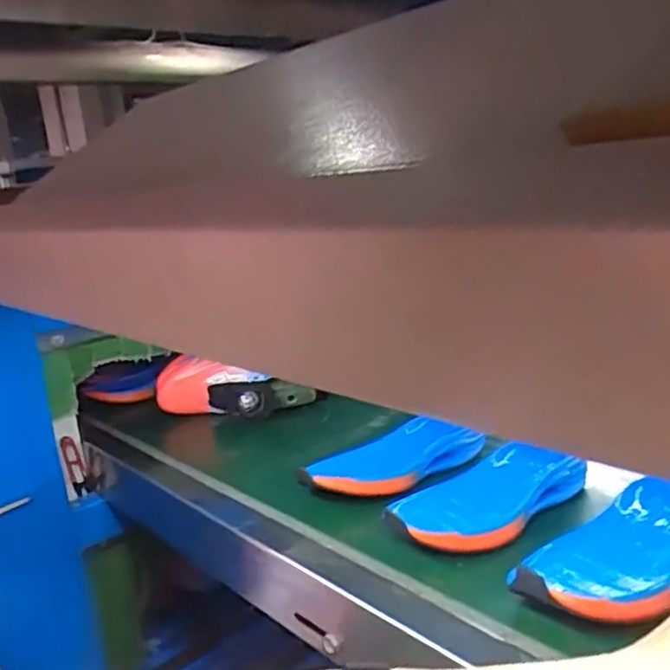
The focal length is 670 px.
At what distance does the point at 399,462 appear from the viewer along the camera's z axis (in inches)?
29.67

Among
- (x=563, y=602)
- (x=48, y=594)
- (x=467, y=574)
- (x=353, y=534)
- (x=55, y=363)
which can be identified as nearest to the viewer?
(x=563, y=602)

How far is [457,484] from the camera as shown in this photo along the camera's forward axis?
0.662m

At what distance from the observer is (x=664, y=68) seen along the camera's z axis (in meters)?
0.408

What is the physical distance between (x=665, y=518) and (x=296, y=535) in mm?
327

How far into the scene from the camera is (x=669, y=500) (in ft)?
1.919

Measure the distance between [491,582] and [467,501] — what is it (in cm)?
11.4

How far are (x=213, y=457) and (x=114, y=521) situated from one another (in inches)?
6.38

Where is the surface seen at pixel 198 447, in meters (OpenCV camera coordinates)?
(-0.204, 0.169, 1.007)

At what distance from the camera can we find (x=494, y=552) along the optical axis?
1.892ft

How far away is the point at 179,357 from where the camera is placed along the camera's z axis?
3.175 feet

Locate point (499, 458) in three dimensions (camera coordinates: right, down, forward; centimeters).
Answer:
(16.8, 12.6, 68.9)

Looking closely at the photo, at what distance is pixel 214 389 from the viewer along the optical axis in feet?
3.197

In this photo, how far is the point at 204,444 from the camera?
100.5 centimetres

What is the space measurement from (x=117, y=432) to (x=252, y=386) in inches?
8.91

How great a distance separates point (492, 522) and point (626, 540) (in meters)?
0.114

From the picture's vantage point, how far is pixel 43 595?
1.012 metres

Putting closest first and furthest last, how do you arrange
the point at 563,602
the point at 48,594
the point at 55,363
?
1. the point at 563,602
2. the point at 55,363
3. the point at 48,594

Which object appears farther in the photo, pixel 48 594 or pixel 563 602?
pixel 48 594

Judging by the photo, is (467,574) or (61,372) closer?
(467,574)

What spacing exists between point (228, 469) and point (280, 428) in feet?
0.352

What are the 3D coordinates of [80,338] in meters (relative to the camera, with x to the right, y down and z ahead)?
(-0.343, 0.005, 0.905)
